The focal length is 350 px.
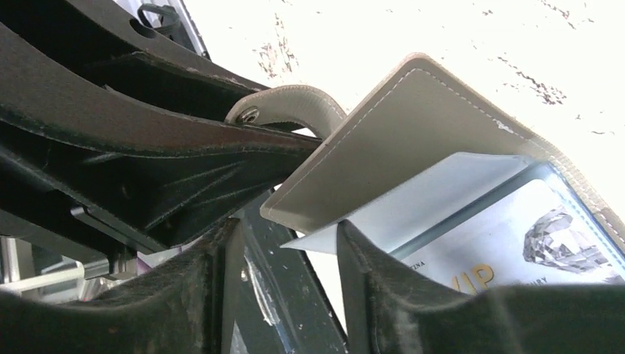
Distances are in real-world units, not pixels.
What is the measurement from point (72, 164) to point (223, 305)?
0.061 metres

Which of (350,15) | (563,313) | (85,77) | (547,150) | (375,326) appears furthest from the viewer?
(350,15)

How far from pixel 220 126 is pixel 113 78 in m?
0.039

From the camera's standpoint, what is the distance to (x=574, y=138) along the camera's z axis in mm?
134

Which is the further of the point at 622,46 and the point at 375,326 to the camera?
the point at 622,46

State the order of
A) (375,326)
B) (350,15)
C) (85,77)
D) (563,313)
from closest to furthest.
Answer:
(563,313) < (375,326) < (85,77) < (350,15)

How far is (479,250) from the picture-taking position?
149mm

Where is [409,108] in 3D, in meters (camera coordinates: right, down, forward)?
(0.031, -0.022, 0.116)

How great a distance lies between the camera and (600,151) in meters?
0.129

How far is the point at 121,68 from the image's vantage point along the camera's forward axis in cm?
11.5

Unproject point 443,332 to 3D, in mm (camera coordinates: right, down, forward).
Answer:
(16, 19, 44)

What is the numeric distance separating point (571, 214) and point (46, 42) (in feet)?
0.594

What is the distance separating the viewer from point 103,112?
9.0cm

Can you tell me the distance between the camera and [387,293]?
71 millimetres

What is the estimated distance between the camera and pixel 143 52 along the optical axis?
11.4 cm

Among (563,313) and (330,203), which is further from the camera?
(330,203)

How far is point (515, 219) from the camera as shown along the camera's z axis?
13.9 centimetres

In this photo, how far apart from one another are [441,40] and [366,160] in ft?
0.253

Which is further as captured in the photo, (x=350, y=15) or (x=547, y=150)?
(x=350, y=15)

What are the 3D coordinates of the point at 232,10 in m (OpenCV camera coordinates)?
(-0.066, -0.137, 0.289)

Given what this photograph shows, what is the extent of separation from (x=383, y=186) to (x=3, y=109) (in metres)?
0.119

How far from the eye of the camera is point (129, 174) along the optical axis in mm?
122

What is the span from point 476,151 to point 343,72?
4.20 inches
